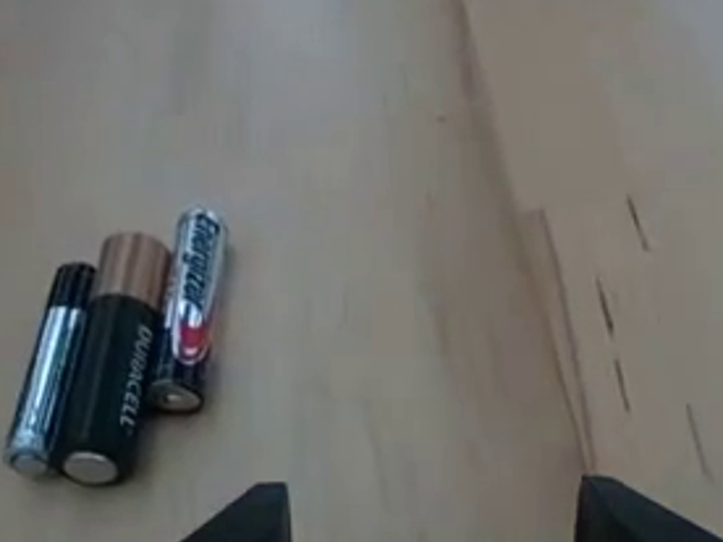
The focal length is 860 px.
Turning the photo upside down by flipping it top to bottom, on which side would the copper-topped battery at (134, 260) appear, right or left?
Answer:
Left
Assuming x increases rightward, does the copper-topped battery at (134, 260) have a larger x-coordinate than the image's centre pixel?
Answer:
No
